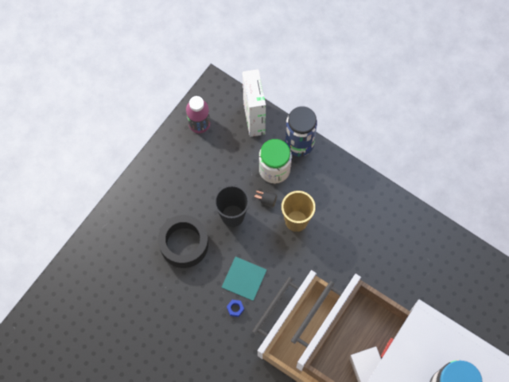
**Find the depth of the nut at column 238, row 312.**
about 2.0 metres

**How far from the camera would you say the box at column 254, row 103 is?**
about 2.0 metres

**Is point column 433, row 311 further back in the scene than point column 351, row 42?**
no

**Quick check: how far is point column 285, row 101 from point column 500, row 20?**
about 0.8 metres

**distance from camera to the charger at column 267, row 198?**
about 2.1 metres

**How long would a straight line from the box at column 254, row 103 to the nut at column 238, row 312 be?**
about 0.4 metres

**Tell me the distance from the viewpoint to the jar at column 301, row 130.**
about 2.0 metres

